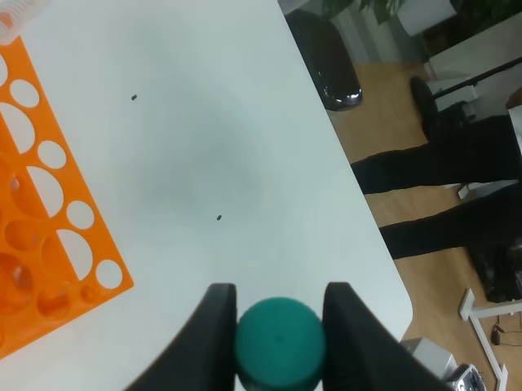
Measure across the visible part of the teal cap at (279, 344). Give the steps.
Physical size ≈ 1.9 cm
Edges: (235, 344), (325, 344)
Apparent size = 325 - 235 = 90 px
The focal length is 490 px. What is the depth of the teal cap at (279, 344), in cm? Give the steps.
Distance from the camera = focal length × physical size / apparent size = 490 × 1.9 / 90 = 10.3 cm
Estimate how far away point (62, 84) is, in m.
0.354
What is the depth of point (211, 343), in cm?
9.1
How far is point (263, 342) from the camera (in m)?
0.106
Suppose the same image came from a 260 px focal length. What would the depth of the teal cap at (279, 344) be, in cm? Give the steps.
Distance from the camera = focal length × physical size / apparent size = 260 × 1.9 / 90 = 5.5 cm
